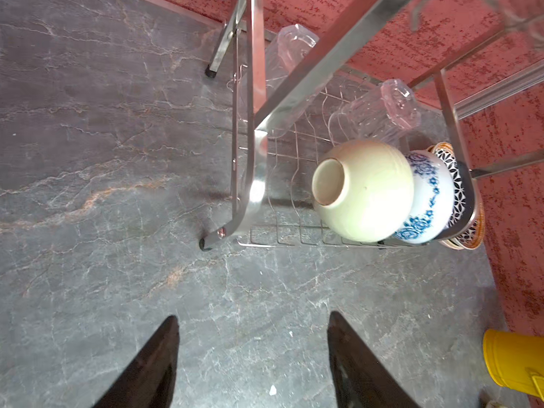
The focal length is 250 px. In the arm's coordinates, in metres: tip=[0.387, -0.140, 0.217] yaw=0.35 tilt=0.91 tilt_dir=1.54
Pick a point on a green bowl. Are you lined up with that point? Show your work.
Green bowl: pixel (362, 191)
Spot straight below the gripper: (167, 301)
Offset right in the image ≈ 0.156 m
Offset up in the image ≈ 0.095 m
Image right, in the arm's axes = (cos(yaw), sin(yaw)) = (cos(0.35), sin(0.35)) = (0.939, 0.343)
Image up, in the arm's axes = (-sin(yaw), cos(yaw)) = (-0.343, 0.939)
Move = offset right * image right + offset up * image up = 0.156 * (0.939, 0.343) + 0.095 * (-0.343, 0.939) = (0.114, 0.143) m
New position = tip + move = (0.387, -0.140) + (0.114, 0.143) = (0.501, 0.003) m
Distance to move = sqrt(0.114^2 + 0.143^2) = 0.183 m
Lined up (within 0.02 m)? 0.183 >= 0.02, so no
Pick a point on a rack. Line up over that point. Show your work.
Rack: pixel (253, 118)
Spot straight below the gripper: (167, 301)
Offset right in the image ≈ 0.026 m
Offset up in the image ≈ 0.124 m
Image right, in the arm's axes = (cos(yaw), sin(yaw)) = (cos(0.35), sin(0.35)) = (0.939, 0.343)
Image up, in the arm's axes = (-sin(yaw), cos(yaw)) = (-0.343, 0.939)
Move = offset right * image right + offset up * image up = 0.026 * (0.939, 0.343) + 0.124 * (-0.343, 0.939) = (-0.018, 0.125) m
New position = tip + move = (0.387, -0.140) + (-0.018, 0.125) = (0.369, -0.015) m
Distance to move = sqrt((-0.018)^2 + 0.125^2) = 0.126 m
Lined up before the move (within 0.02 m)? 0.126 >= 0.02, so no
